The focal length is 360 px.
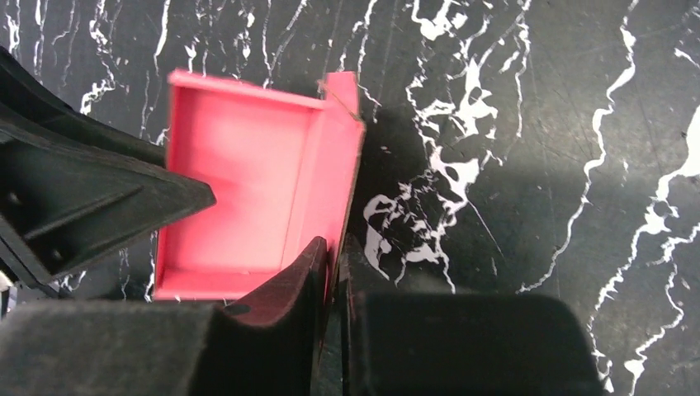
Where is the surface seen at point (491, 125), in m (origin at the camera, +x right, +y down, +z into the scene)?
(0.074, -0.040, 0.188)

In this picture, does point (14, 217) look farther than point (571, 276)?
No

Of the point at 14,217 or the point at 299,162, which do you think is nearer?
the point at 14,217

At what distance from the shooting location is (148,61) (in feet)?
0.990

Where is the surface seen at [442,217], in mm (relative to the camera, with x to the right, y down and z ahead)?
(52, 9, 203)

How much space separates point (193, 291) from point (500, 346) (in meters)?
0.219

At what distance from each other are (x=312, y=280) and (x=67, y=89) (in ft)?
1.324

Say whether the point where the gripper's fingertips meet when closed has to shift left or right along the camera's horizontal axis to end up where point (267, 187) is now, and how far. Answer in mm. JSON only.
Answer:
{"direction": "left", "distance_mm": 44}

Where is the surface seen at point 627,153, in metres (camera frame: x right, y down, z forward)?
(0.128, -0.022, 0.163)

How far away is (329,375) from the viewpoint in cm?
24.5

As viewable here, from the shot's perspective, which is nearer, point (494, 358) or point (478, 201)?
point (494, 358)

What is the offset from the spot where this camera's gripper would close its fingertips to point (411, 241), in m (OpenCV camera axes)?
(0.044, 0.006, 0.063)

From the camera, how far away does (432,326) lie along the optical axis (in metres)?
0.032

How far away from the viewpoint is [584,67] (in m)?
0.168

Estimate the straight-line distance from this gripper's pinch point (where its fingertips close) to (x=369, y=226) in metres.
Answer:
0.077

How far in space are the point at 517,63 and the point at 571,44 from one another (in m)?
0.024

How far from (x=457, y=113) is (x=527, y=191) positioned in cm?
5.5

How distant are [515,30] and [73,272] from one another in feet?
0.799

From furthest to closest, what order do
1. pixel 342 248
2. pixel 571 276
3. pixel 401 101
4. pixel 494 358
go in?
pixel 401 101, pixel 571 276, pixel 342 248, pixel 494 358

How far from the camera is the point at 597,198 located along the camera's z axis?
17.0 centimetres

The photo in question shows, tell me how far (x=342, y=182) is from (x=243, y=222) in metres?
0.114

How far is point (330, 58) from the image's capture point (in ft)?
0.742

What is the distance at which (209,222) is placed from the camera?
0.719 feet

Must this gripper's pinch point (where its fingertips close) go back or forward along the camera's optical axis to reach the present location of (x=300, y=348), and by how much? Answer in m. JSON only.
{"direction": "back", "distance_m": 0.079}

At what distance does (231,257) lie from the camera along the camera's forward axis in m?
0.232

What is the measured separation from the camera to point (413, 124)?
20.6 centimetres

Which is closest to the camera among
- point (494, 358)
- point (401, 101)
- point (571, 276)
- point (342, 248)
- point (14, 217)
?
point (494, 358)
